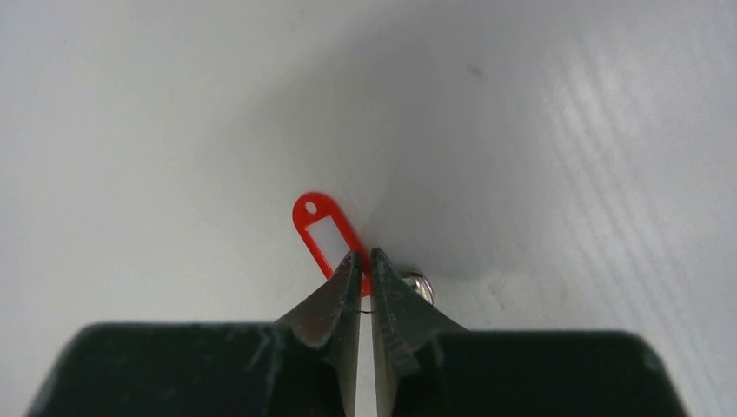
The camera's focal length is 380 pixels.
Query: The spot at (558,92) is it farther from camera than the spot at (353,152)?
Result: No
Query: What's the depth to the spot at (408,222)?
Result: Approx. 0.131 m
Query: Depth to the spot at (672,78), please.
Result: Approx. 0.091 m
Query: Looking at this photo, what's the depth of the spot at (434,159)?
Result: Approx. 0.120 m
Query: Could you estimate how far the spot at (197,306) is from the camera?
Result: Approx. 0.189 m
